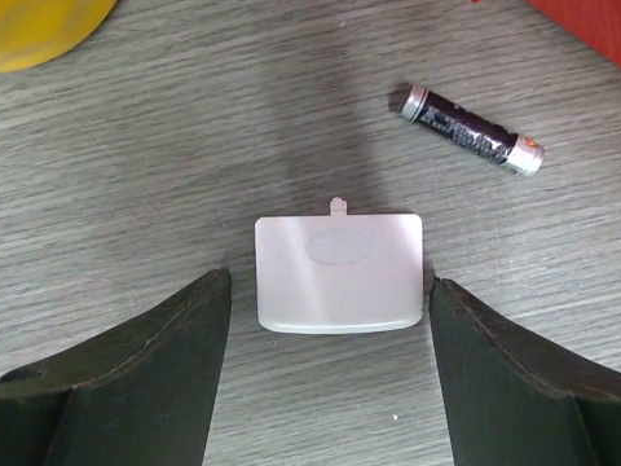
Depth to the spot at pixel column 366, row 180, please. Report lengths in mm. Just the number.
149
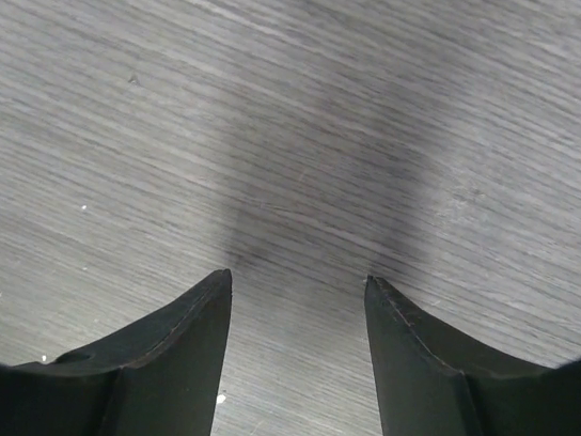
Depth to the spot at pixel column 237, row 160, please. Report lengths in mm. Just the number.
141
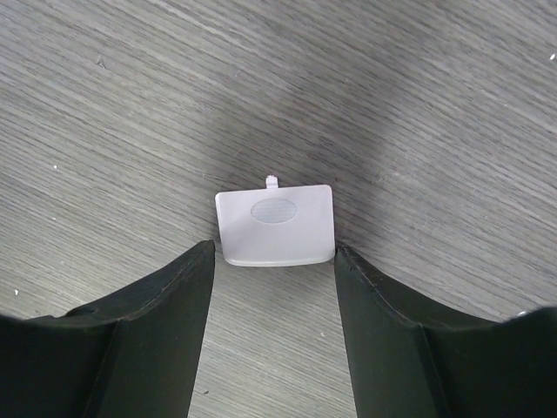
Depth to the spot at pixel column 181, row 387, please. Report lengths in mm. Just the number.
101
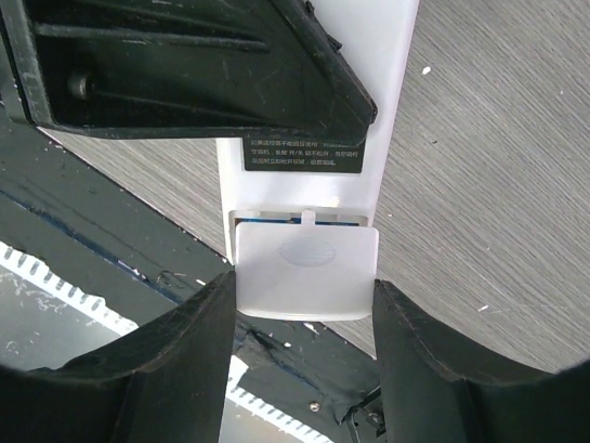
Depth to the spot at pixel column 8, row 303, please. Report lengths in mm. Just the number.
366
